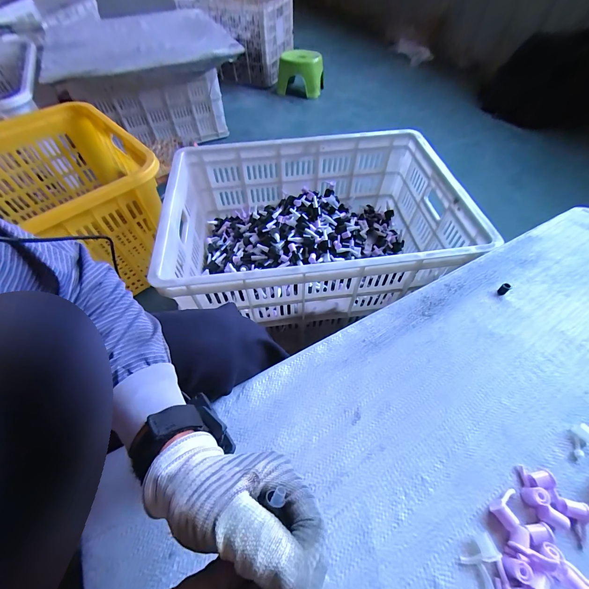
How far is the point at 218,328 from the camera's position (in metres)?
0.33

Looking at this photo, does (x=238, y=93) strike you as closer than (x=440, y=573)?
No

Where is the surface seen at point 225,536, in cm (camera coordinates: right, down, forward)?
(-3.7, 12.9, 14.7)

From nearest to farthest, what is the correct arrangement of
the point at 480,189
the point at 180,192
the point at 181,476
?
the point at 181,476 → the point at 180,192 → the point at 480,189

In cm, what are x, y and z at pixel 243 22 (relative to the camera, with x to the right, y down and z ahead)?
(-33.2, -175.9, 178.3)

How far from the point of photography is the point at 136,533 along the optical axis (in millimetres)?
285

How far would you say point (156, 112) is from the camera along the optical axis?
1.38 metres

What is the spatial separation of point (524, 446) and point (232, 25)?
2236 mm

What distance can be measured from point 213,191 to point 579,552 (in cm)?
97.3

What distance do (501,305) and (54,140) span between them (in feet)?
4.62

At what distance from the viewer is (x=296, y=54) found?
160.2 cm

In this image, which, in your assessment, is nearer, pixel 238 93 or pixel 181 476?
pixel 181 476

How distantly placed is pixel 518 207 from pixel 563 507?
197.0cm

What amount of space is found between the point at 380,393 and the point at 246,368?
17.7cm

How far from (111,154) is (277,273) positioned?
3.147ft

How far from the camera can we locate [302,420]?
0.34 metres

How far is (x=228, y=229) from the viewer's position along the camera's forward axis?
0.88 metres

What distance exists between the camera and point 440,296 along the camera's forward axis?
444 millimetres

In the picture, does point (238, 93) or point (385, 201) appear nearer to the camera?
point (385, 201)

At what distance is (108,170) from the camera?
3.490ft

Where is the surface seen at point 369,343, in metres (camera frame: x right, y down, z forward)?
(0.109, 0.071, 0.401)

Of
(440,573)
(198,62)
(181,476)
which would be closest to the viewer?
(181,476)

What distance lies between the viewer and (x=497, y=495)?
0.30 meters
